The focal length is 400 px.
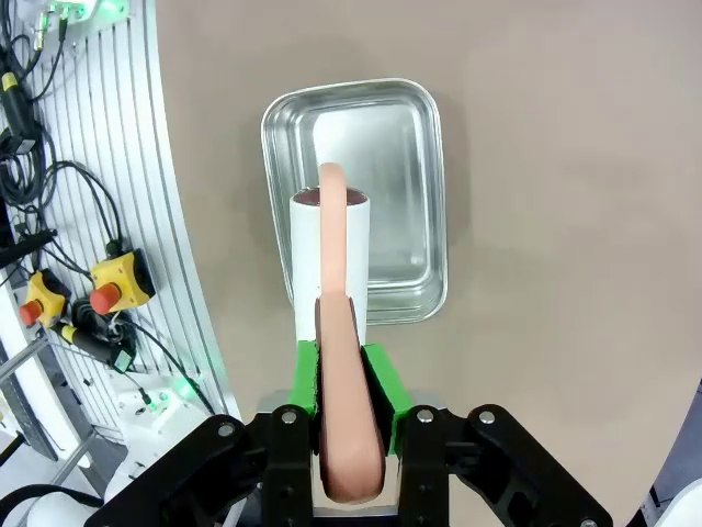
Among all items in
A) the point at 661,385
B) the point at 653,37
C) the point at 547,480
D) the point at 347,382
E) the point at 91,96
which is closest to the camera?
the point at 547,480

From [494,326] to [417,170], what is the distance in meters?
0.166

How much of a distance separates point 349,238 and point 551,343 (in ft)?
0.913

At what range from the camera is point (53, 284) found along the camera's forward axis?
59.7 cm

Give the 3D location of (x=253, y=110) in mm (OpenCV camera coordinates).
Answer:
(-86, -141, 324)

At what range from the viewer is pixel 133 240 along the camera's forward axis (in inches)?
21.89

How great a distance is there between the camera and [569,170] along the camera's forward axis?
304 millimetres

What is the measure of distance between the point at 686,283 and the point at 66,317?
3.164ft

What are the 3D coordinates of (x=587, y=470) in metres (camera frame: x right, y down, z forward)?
(0.318, 0.271, 0.425)

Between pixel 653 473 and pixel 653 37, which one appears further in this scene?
pixel 653 473

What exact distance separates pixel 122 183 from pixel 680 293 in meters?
0.747

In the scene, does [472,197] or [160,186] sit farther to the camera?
[160,186]

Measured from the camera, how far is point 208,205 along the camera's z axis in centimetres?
36.2

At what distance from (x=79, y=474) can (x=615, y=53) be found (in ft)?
4.475

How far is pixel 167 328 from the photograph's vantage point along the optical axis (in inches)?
23.87

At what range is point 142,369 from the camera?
0.653 meters

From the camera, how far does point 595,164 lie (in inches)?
11.74

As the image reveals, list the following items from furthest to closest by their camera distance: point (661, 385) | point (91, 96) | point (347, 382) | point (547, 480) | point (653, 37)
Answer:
point (91, 96) > point (661, 385) > point (653, 37) > point (347, 382) > point (547, 480)

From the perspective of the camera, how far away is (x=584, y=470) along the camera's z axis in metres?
0.426

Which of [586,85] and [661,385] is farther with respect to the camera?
[661,385]

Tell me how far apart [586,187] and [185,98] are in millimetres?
375

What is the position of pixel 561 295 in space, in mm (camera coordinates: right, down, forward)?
(200, 24, 346)

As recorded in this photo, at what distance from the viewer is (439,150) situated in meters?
0.263
